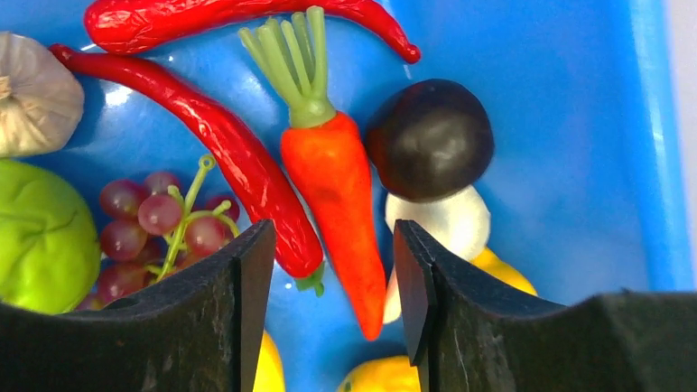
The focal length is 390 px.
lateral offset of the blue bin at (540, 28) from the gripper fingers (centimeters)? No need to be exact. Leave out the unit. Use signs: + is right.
8
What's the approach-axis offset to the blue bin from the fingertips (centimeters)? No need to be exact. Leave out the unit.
6
